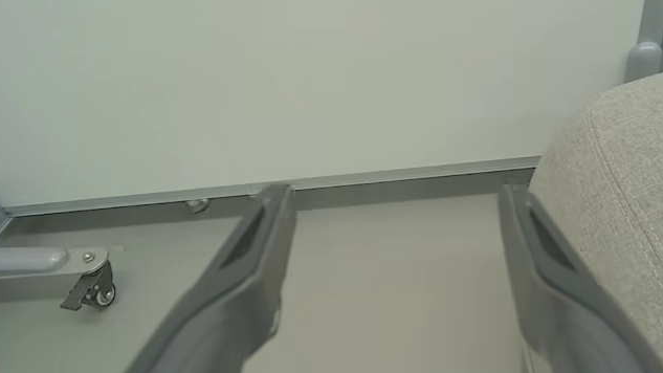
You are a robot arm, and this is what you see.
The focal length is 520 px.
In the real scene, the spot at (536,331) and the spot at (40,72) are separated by 0.739 m, point to point.
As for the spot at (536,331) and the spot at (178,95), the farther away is the spot at (178,95).
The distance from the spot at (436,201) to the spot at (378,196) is 0.092 m.
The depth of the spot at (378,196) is 0.808 m.
